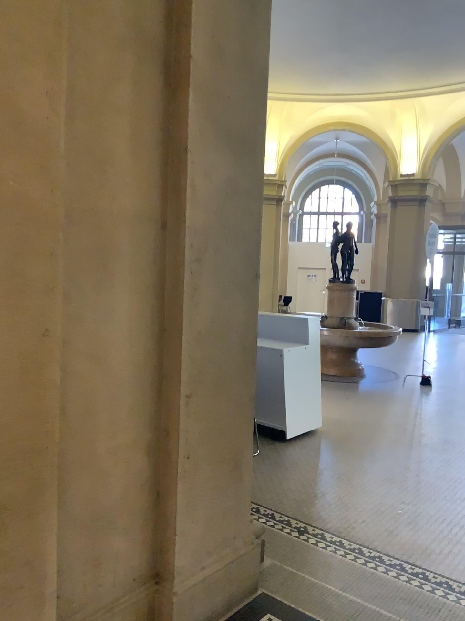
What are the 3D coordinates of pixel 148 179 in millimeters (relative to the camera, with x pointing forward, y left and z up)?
(2062, 335, 496)

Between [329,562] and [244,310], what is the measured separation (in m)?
1.52

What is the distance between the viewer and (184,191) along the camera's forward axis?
213 cm

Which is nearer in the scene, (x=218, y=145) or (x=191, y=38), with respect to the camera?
(x=191, y=38)

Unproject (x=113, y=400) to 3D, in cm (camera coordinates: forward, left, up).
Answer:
(200, 46, -37)

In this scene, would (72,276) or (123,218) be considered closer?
(72,276)

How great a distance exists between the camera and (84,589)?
194 centimetres

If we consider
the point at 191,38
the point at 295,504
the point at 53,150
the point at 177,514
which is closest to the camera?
the point at 53,150

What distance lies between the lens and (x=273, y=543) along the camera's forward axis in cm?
301

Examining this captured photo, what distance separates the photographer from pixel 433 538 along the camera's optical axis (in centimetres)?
315

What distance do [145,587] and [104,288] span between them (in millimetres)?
1262

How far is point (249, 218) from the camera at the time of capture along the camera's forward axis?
240cm

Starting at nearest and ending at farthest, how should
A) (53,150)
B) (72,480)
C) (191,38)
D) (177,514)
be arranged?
(53,150)
(72,480)
(191,38)
(177,514)

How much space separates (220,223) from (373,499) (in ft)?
8.06

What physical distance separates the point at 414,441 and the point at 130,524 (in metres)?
3.59

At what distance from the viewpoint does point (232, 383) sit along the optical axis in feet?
8.00

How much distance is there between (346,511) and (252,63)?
2.81 metres

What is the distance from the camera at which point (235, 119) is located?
2297mm

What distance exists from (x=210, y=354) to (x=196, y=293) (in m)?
0.29

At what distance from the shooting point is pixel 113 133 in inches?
75.7

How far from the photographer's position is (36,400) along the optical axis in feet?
5.36

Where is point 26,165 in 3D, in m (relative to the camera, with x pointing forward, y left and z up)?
(1.56, 0.62, 0.42)
